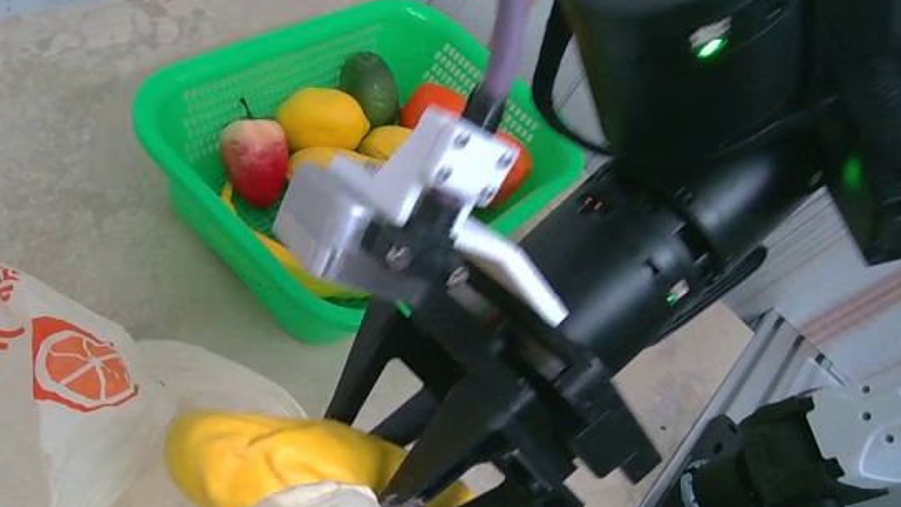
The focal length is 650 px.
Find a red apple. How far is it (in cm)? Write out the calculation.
Pixel: (254, 149)
Edges: (234, 187), (277, 124)
Span in the image = √((277 - 234)² + (187 - 124)²) = 76 px
Physical span ≈ 6.4 cm
Distance from the camera = focal length · physical span / span in the image = 650 · 6.4 / 76 = 54.7 cm
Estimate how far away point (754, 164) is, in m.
0.197
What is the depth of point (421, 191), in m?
0.159
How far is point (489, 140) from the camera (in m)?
0.153
